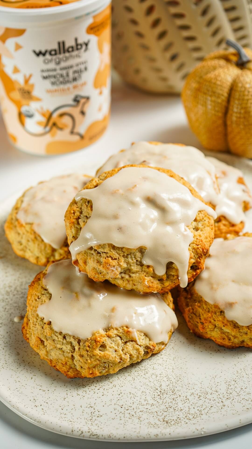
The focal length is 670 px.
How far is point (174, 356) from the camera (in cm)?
37.0
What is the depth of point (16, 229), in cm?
42.8
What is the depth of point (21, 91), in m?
0.49
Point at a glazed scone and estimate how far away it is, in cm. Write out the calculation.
Location: (93, 322)
Edges: (27, 311), (171, 334)
Size in the image = √((171 − 27)² + (334 − 311)²) = 146 px
Physical size ≈ 7.8 cm
Distance from the camera = focal length × physical size / size in the image = 670 × 7.8 / 146 = 35.8 cm
